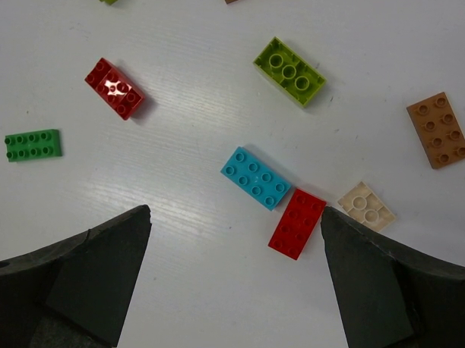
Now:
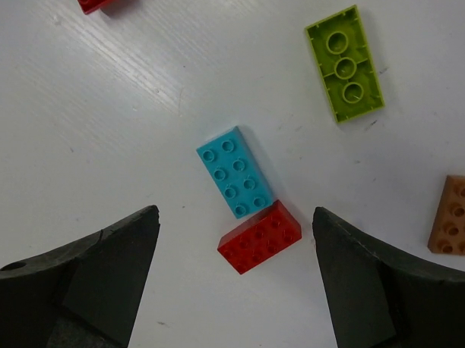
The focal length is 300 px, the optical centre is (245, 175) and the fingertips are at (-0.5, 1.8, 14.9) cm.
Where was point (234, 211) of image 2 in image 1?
[265, 204]
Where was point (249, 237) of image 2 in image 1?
[287, 221]
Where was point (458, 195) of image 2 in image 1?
[422, 115]
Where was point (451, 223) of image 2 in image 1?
[432, 137]
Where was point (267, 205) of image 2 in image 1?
[287, 188]
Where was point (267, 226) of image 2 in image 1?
[296, 205]
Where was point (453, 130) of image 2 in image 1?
[387, 77]
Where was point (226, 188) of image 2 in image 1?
[252, 188]
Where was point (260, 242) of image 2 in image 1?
[296, 220]
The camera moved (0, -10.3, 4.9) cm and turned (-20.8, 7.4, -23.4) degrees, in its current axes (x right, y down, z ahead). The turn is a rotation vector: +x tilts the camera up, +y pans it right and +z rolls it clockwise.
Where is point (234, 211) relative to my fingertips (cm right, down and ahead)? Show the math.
Same point in image 1: (265, 204)
Lens distortion: small
With the camera's turn undone = (265, 204) rotated by (20.8, -7.4, 23.4) degrees = (236, 94)
Shift in y = 94 - 211 = -117 px
Pixels from centre = 94 - 175 = -81 px
Depth = (focal length × move down - pixels from centre × move ahead) / shift = (300 × (-10.3) - (-81) × 4.9) / (-117) = (-3090 - (-396.9)) / (-117) = -2693.1 / (-117) = 23.0 cm
Right of the camera = (x - centre x) × depth / focal length = (234 - 245) × 23.0 / 300 = -0.8 cm
Down from the camera = (y - centre y) × depth / focal length = (211 - 175) × 23.0 / 300 = 2.8 cm
Offset = (right, down, depth) - fingertips = (-0.8, 2.8, 23.0) - (-0.5, 1.8, 14.9) = (-0.3, 1.0, 8.1) cm
Between the fingers? no
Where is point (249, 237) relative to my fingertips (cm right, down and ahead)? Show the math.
Same point in image 1: (287, 221)
Lens distortion: small
With the camera's turn undone = (287, 221) rotated by (20.8, -7.4, 23.4) degrees = (249, 119)
Shift in y = 119 - 237 = -118 px
Pixels from centre = 119 - 175 = -56 px
Depth = (focal length × move down - pixels from centre × move ahead) / shift = (300 × (-10.3) - (-56) × 4.9) / (-118) = (-3090 - (-274.4)) / (-118) = -2815.6 / (-118) = 23.9 cm
Right of the camera = (x - centre x) × depth / focal length = (249 - 245) × 23.9 / 300 = 0.3 cm
Down from the camera = (y - centre y) × depth / focal length = (237 - 175) × 23.9 / 300 = 4.9 cm
Offset = (right, down, depth) - fingertips = (0.3, 4.9, 23.9) - (-0.5, 1.8, 14.9) = (0.8, 3.1, 9.0) cm
Between the fingers? no
